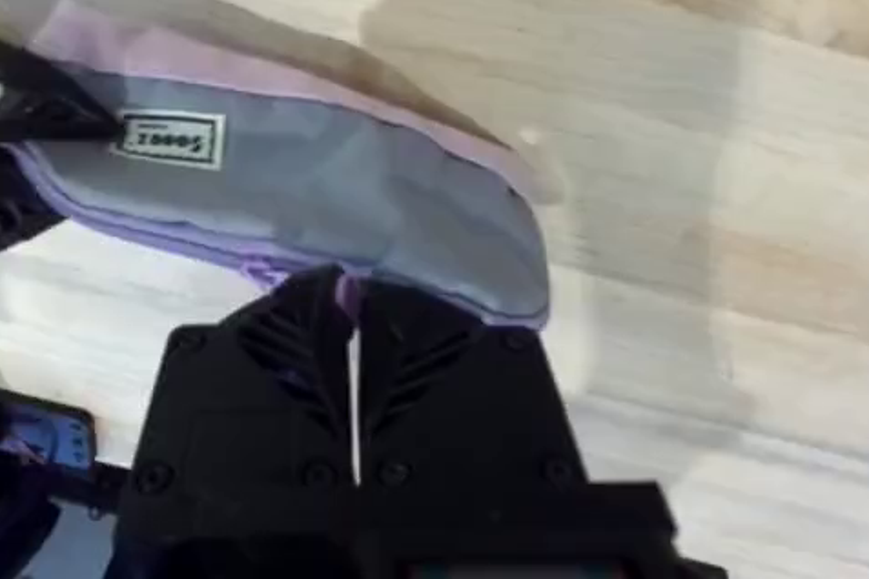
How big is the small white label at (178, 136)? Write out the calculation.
True size ≈ 3.7 cm
Endpoints: (125, 129), (222, 143)
Size in the image = √((222 - 125)² + (143 - 129)²) = 98 px
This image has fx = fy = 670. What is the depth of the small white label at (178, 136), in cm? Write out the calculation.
Distance from the camera = focal length × true size / size in the image = 670 × 3.7 / 98 = 25.3 cm
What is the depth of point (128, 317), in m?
0.423
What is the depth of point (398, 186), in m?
0.239
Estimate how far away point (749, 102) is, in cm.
27.5
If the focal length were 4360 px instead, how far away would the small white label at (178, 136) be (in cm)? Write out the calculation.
Distance from the camera = focal length × true size / size in the image = 4360 × 3.7 / 98 = 164.6 cm
